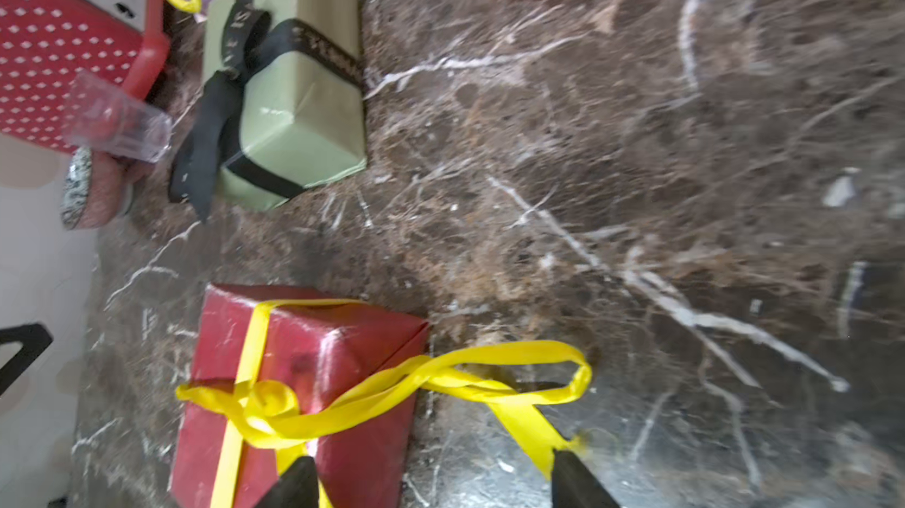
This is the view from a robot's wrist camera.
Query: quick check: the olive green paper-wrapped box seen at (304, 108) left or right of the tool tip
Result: left
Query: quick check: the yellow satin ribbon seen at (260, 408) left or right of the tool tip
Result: left
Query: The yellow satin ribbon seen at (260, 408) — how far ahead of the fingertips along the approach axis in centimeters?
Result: 5.7cm
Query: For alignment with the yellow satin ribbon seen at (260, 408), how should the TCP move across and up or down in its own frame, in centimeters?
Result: left: 8.0cm / down: 4.1cm
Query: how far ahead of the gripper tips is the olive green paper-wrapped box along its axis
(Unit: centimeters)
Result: 18.4cm
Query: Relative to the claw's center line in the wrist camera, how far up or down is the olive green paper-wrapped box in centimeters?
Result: up: 6.7cm
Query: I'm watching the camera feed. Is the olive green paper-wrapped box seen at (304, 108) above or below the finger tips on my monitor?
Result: above
